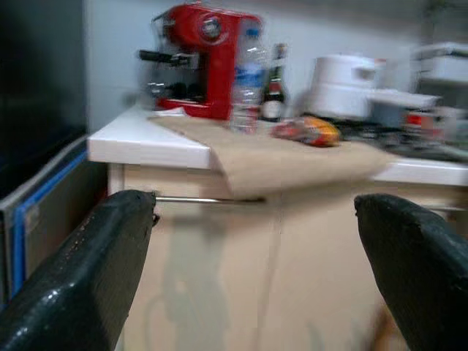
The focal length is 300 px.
would the white appliance be more than 0.1 m across
yep
From where this photo was taken, how far away is the red coffee machine? Roughly is fine.
0.81 m
Say which is nearer to the lens: the white appliance or the cream counter.
the cream counter
